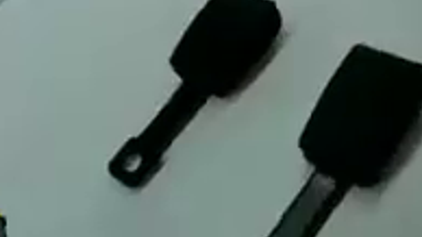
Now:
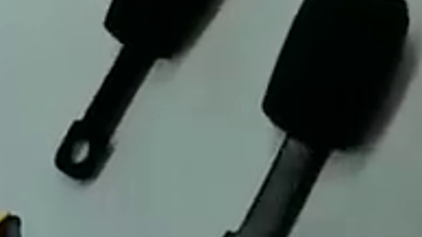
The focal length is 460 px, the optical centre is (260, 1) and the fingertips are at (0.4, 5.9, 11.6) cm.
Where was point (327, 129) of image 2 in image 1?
[350, 167]
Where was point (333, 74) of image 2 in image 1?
[363, 121]
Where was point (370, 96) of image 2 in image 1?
[390, 143]
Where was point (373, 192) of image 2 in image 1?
[383, 222]
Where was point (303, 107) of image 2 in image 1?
[332, 147]
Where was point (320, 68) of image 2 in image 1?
[353, 115]
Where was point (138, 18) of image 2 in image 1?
[198, 60]
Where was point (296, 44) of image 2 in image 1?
[333, 95]
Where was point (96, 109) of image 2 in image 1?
[152, 131]
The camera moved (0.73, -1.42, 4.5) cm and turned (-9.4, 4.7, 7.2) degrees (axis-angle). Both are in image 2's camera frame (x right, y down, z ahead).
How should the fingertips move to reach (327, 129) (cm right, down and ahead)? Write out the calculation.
Same point in image 1: (350, 167)
Lens distortion: too large to triangulate
Depth by eye ≈ 19.3 cm
Right of the camera ≈ 2.9 cm
Down from the camera ≈ 5.6 cm
Offset = (right, down, depth) − fingertips = (2.9, 5.6, 19.3) − (0.4, 5.9, 11.6) = (2.5, -0.3, 7.7) cm
Between the fingers? no
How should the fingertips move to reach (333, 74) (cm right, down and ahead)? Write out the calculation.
Same point in image 1: (363, 121)
Lens distortion: too large to triangulate
Depth by eye ≈ 19.5 cm
Right of the camera = (x − centre x) × depth / focal length = (333 − 260) × 19.5 / 460 = 3.1 cm
Down from the camera = (y − centre y) × depth / focal length = (74 − 1) × 19.5 / 460 = 3.1 cm
Offset = (right, down, depth) − fingertips = (3.1, 3.1, 19.5) − (0.4, 5.9, 11.6) = (2.7, -2.8, 7.9) cm
Between the fingers? no
